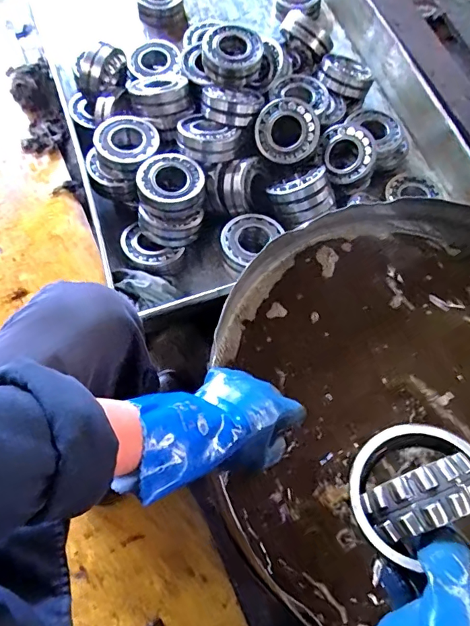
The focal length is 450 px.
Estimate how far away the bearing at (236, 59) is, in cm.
87.5
